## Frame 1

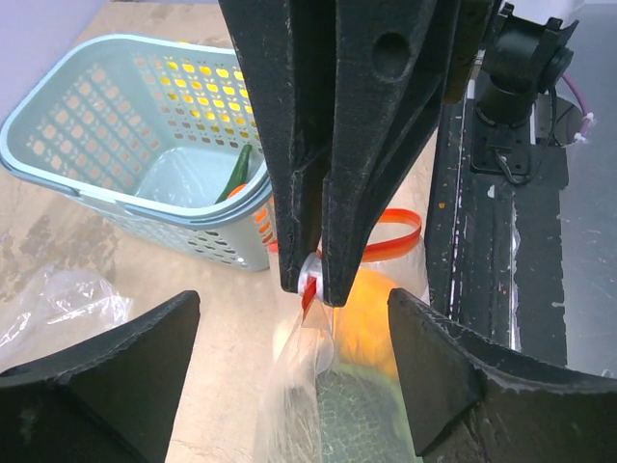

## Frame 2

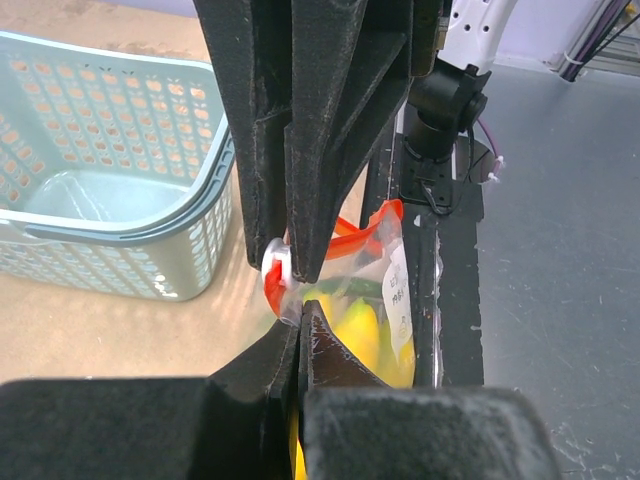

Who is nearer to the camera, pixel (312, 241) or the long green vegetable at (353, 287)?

pixel (312, 241)

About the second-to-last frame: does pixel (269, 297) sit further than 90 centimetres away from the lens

No

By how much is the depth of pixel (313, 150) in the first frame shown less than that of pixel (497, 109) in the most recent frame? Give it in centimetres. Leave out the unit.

51.5

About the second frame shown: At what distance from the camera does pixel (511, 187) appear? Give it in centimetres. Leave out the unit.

53.0

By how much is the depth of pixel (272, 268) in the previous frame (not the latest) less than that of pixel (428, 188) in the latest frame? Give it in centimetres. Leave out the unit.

7.3

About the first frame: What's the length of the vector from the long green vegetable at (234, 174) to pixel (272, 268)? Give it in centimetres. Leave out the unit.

13.7

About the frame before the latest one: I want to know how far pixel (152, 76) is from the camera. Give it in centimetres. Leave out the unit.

44.6

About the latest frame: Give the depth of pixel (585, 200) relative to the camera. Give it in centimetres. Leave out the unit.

52.8

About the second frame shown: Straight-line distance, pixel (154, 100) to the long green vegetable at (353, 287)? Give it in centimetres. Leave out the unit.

31.0

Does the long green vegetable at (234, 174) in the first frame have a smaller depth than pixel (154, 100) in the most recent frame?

No

